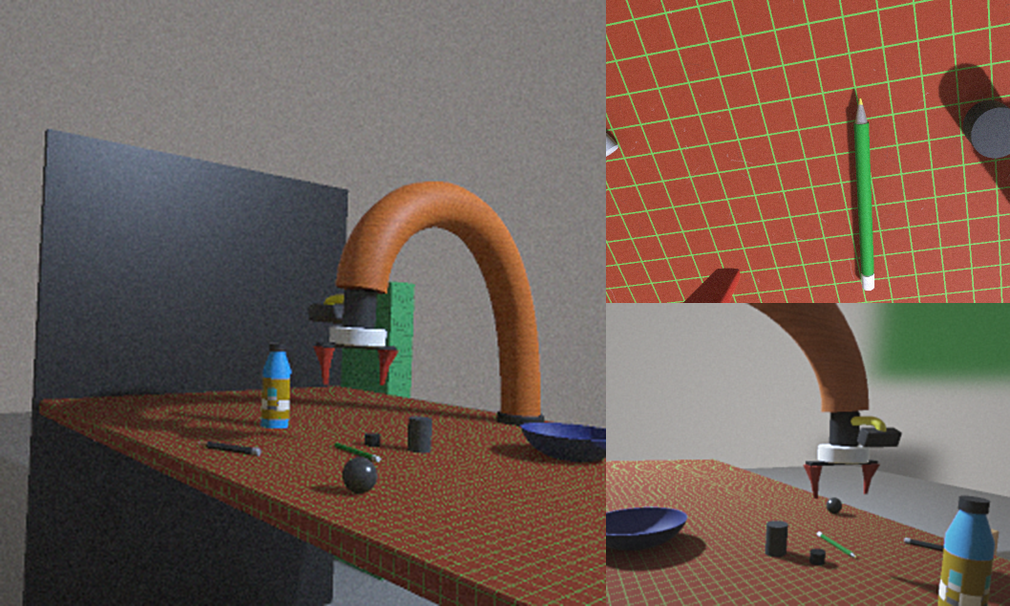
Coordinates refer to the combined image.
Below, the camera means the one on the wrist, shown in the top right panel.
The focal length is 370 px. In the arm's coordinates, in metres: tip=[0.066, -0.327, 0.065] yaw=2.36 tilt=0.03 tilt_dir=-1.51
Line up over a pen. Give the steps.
Pen: at (864, 197)
Where the gripper would land: (885, 161)
Gap right in the image ~ -0.011 m
Gap up in the image ~ -0.018 m
Image right, in the arm's axes = (cos(yaw), sin(yaw)) = (cos(2.36), sin(2.36)) = (-0.710, 0.704)
Image up, in the arm's axes = (-sin(yaw), cos(yaw)) = (-0.704, -0.710)
Move = gap right * image right + gap up * image up = -0.011 * (-0.710, 0.704) + (-0.018) * (-0.704, -0.710) = (0.020, 0.005) m
Goal = tip + move = (0.066, -0.327) + (0.020, 0.005) = (0.086, -0.322) m
Distance to move = sqrt(0.020**2 + 0.005**2) = 0.021 m
Lined up before moving (within 0.02 m)? 0.021 >= 0.02, so no
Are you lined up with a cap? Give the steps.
Cap: at (994, 128)
Where the gripper would land: (885, 161)
Gap right in the image ~ 0.050 m
Gap up in the image ~ 0.025 m
Image right, in the arm's axes = (cos(yaw), sin(yaw)) = (cos(2.36), sin(2.36)) = (-0.710, 0.704)
Image up, in the arm's axes = (-sin(yaw), cos(yaw)) = (-0.704, -0.710)
Move = gap right * image right + gap up * image up = 0.050 * (-0.710, 0.704) + 0.025 * (-0.704, -0.710) = (-0.053, 0.017) m
Goal = tip + move = (0.066, -0.327) + (-0.053, 0.017) = (0.013, -0.310) m
Distance to move = sqrt((-0.053)**2 + 0.017**2) = 0.056 m
Lined up (within 0.02 m)? 0.056 >= 0.02, so no
